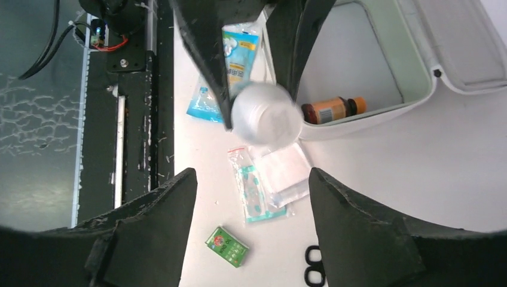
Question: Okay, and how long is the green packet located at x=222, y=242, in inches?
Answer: Roughly 2.4 in at its longest.

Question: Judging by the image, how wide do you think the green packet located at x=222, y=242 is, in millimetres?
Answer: I'd say 35 mm.

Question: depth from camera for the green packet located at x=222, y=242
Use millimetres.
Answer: That's 394 mm.

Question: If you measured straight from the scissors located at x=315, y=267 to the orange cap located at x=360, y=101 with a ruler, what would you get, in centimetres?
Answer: Close to 27.4 cm.

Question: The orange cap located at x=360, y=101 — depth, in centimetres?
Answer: I'd estimate 41.6 cm.

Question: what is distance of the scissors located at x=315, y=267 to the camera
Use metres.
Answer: The camera is 0.401 m from the scissors located at x=315, y=267.

